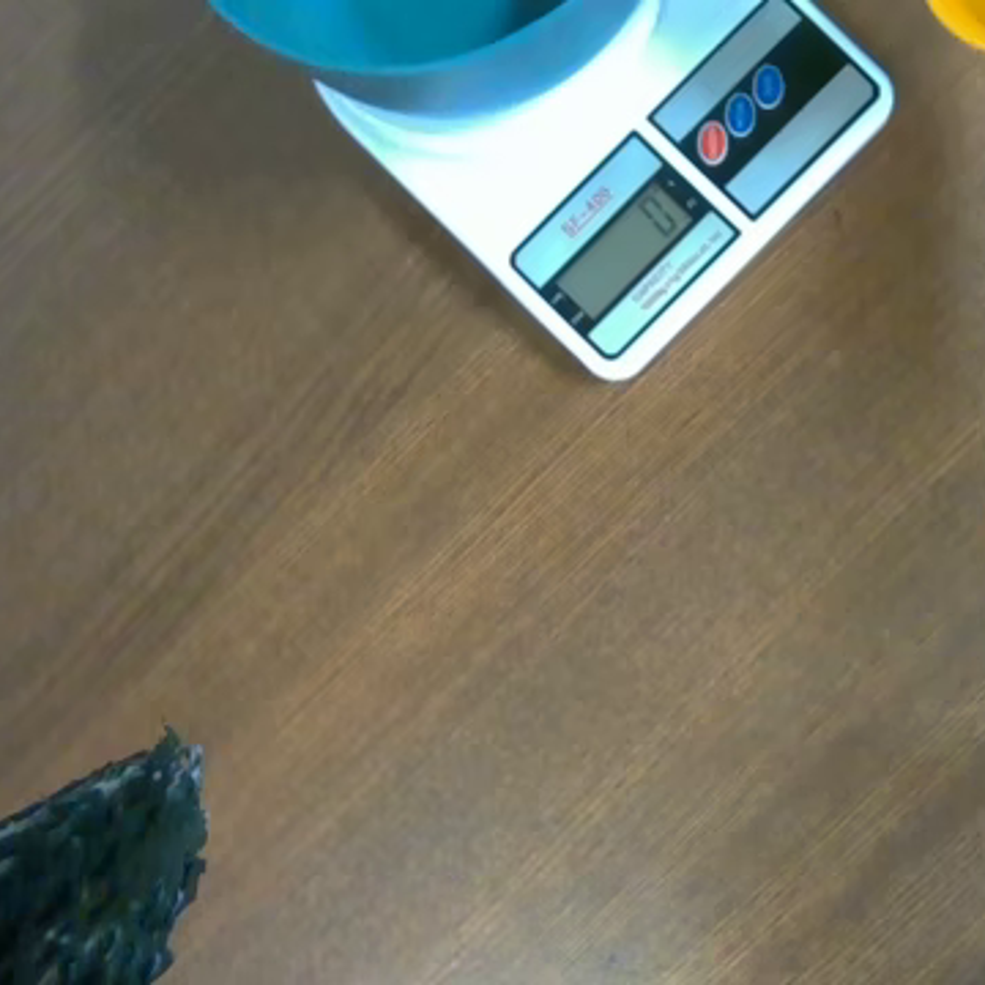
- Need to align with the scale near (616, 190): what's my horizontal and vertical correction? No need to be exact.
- It needs 0 cm left and 3 cm up.
